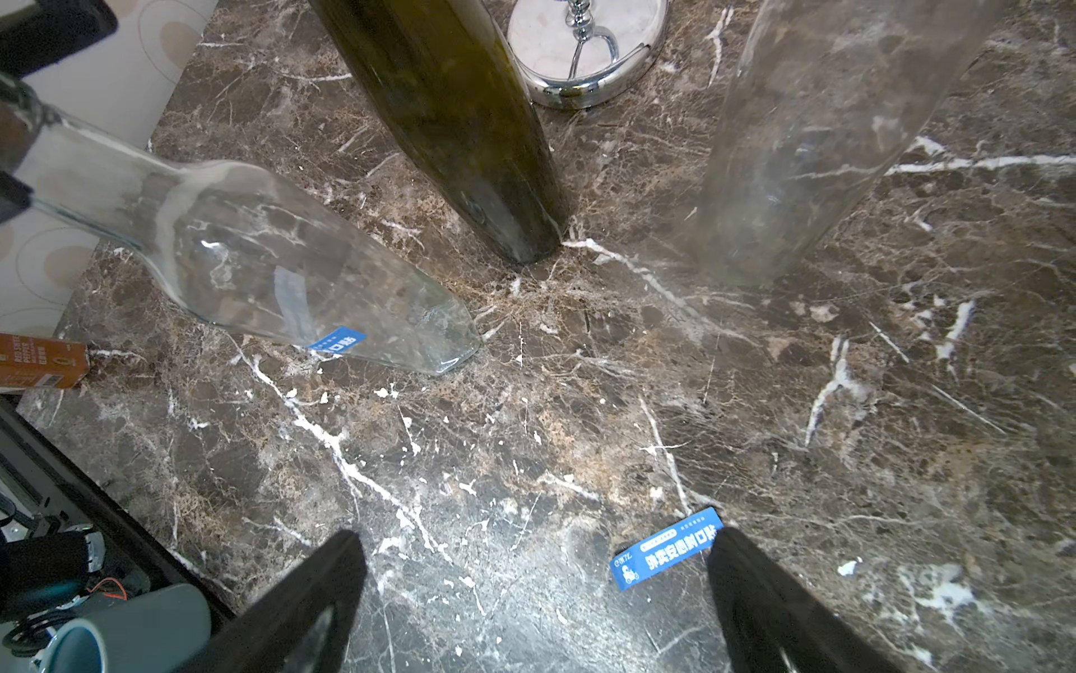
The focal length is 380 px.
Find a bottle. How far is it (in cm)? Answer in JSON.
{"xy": [427, 54], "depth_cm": 14.9}
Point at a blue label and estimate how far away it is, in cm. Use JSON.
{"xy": [685, 538], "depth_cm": 25.0}
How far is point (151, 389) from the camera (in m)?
0.41
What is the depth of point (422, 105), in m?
0.16
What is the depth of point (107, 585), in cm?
35.6
